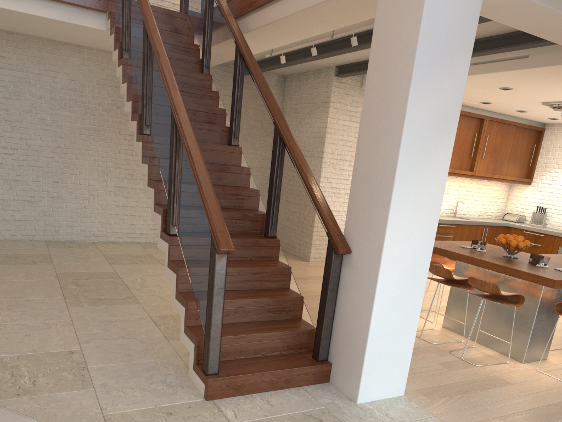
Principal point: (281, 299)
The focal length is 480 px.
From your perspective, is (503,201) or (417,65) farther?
(503,201)

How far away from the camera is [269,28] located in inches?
192

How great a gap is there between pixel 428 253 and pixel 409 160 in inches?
26.3

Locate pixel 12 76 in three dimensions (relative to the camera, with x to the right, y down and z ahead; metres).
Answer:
(-3.73, -3.10, 6.64)

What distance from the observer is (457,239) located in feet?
28.6

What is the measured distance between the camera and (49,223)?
7.41 meters

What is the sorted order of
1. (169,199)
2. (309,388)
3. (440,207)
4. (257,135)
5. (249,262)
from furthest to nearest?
(257,135) > (249,262) > (169,199) > (309,388) > (440,207)

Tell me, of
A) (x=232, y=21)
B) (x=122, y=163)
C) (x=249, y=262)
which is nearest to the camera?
(x=249, y=262)

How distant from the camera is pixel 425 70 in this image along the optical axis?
2830 millimetres

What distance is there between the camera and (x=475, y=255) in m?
4.61

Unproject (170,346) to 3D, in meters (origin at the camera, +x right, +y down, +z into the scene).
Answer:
(-0.93, 0.39, 4.01)

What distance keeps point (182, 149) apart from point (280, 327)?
1.53 meters

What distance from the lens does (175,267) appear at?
370 centimetres

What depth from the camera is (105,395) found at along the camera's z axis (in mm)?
3128

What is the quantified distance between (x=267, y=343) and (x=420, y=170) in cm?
162

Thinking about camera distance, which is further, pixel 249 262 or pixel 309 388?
pixel 249 262

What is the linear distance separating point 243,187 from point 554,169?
7157 millimetres

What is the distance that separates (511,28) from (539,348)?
308 cm

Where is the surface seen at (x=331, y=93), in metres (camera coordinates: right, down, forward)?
(0.77, -3.16, 7.32)

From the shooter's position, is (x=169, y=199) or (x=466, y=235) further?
(x=466, y=235)

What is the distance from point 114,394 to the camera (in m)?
3.15

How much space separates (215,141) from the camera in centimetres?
498

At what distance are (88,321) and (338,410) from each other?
97.8 inches
